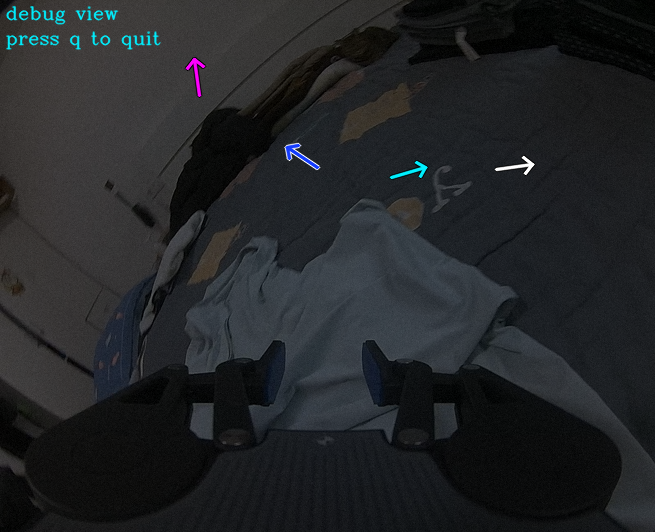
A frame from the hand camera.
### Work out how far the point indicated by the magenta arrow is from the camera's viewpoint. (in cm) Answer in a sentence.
The point indicated by the magenta arrow sits about 121.3 cm away.

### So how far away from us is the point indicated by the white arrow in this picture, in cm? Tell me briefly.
Maybe 23.8 cm.

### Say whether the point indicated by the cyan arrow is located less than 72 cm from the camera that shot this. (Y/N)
Y

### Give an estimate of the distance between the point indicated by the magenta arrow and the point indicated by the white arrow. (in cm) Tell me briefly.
Somewhere around 167.9 cm.

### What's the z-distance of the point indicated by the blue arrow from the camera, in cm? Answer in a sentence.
I'd say 89.8 cm.

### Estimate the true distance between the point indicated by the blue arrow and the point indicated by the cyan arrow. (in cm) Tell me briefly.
Just about 65.0 cm.

